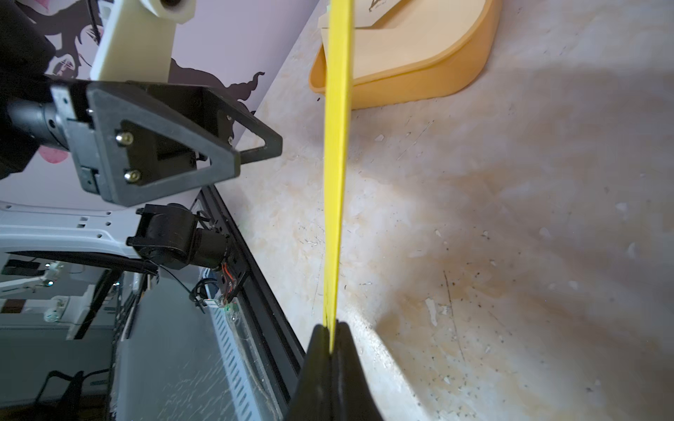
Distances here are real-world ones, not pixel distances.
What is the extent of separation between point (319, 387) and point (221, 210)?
1.873 ft

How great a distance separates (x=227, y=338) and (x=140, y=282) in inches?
22.85

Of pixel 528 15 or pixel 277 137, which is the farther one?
pixel 528 15

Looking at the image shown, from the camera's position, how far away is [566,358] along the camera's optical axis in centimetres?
15.4

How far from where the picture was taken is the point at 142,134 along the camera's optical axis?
5.67 inches

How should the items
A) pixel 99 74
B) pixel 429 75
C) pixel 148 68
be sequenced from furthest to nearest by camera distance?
pixel 429 75 > pixel 148 68 > pixel 99 74

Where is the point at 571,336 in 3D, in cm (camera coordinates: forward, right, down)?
(15.6, 16.0, 8.3)

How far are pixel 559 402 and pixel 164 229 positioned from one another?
0.460 m

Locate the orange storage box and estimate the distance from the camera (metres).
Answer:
(473, 54), 0.229 metres

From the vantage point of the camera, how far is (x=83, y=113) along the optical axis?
5.43 inches

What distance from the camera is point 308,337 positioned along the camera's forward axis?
28.8cm

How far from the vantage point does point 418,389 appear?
0.652ft

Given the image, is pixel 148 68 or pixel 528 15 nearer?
pixel 148 68

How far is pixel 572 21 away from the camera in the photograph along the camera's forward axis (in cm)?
21.9

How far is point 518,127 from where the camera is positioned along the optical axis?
0.218 meters

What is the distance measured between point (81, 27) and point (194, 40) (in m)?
0.199

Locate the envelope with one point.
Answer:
[336, 145]

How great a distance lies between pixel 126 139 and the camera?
138mm

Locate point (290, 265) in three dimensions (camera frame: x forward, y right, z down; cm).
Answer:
(35.2, -5.7, 8.7)
